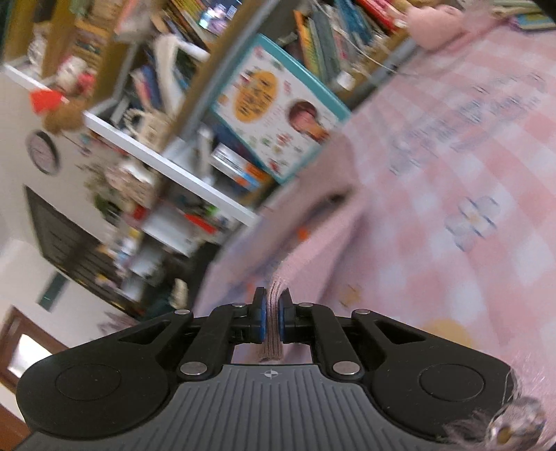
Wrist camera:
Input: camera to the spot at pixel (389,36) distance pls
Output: Close to 15.0 in.
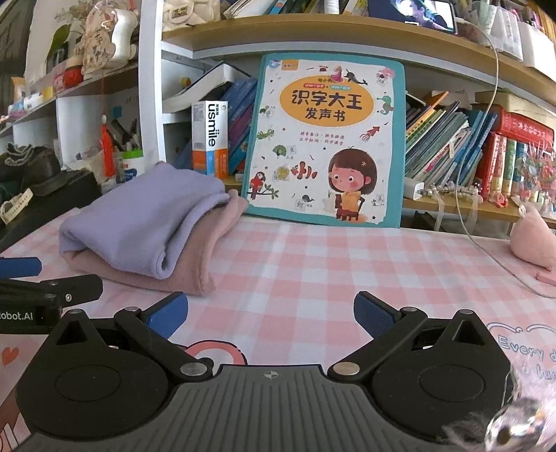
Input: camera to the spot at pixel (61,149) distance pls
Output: Close to 21.5 in.
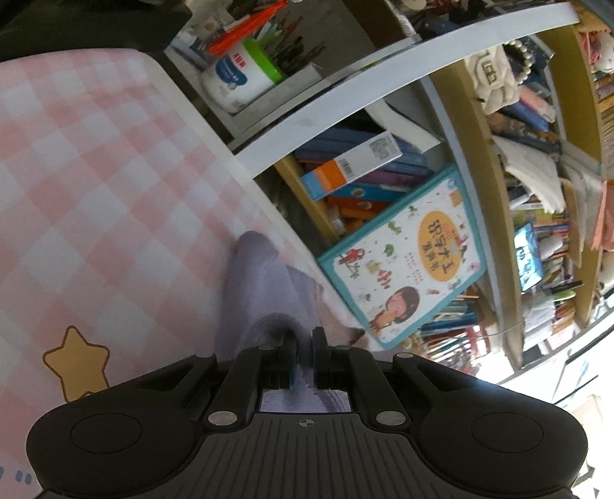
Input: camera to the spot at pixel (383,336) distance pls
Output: Close to 19.8 in.
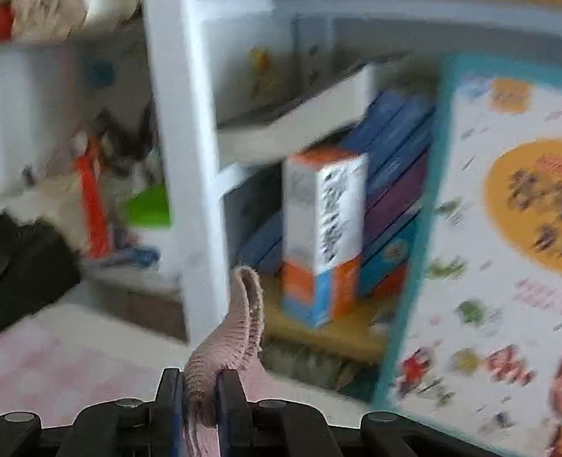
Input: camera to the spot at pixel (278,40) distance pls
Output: Close to 21.7 in.
